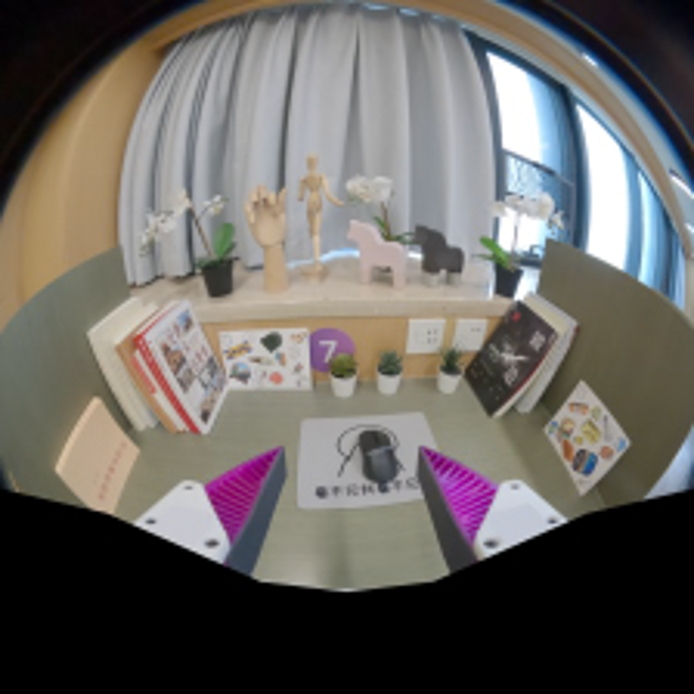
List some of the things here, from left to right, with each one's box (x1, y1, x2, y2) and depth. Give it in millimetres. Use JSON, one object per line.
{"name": "book", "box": [115, 310, 186, 434], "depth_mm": 387}
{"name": "book", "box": [133, 301, 226, 434], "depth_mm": 438}
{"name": "white potted orchid", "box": [139, 189, 235, 297], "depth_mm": 540}
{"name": "sticker sheet", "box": [220, 328, 313, 390], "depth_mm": 591}
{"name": "wooden hand model", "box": [245, 186, 288, 291], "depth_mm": 504}
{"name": "wooden mannequin figure", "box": [297, 155, 344, 279], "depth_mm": 560}
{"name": "gray mouse pad", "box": [297, 412, 437, 508], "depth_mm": 421}
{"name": "small potted plant", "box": [328, 353, 356, 397], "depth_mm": 578}
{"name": "pink horse figurine", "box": [347, 220, 406, 288], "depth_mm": 582}
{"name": "black computer mouse", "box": [359, 431, 403, 483], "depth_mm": 405}
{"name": "small potted plant", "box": [378, 350, 403, 393], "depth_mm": 580}
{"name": "black horse figurine", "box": [415, 226, 465, 276], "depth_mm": 587}
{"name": "small potted plant", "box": [437, 344, 465, 393], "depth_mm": 578}
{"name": "book", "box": [465, 301, 558, 418], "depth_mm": 506}
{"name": "white potted orchid", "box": [480, 192, 564, 297], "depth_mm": 566}
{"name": "book", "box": [514, 291, 579, 412], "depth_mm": 438}

